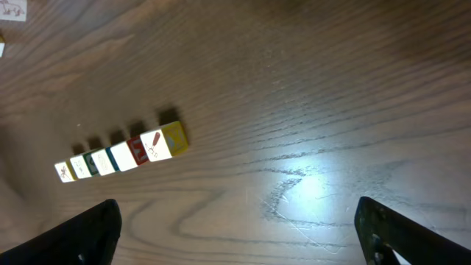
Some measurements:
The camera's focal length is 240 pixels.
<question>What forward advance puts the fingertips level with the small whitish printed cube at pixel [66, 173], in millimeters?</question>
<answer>roughly 191 mm</answer>
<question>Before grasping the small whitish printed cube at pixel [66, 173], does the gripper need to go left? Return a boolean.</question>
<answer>true</answer>
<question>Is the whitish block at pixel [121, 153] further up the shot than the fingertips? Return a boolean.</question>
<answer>true</answer>
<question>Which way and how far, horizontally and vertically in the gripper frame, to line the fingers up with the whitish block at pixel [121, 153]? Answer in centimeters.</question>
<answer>12.0 cm to the left, 5.5 cm down</answer>
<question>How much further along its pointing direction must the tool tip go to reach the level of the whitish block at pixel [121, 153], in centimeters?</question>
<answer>roughly 14.8 cm</answer>
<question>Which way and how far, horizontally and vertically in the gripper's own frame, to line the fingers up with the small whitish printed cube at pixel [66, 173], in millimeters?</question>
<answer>224 mm to the left, 111 mm down</answer>
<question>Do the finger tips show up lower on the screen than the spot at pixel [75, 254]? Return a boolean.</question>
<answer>false</answer>
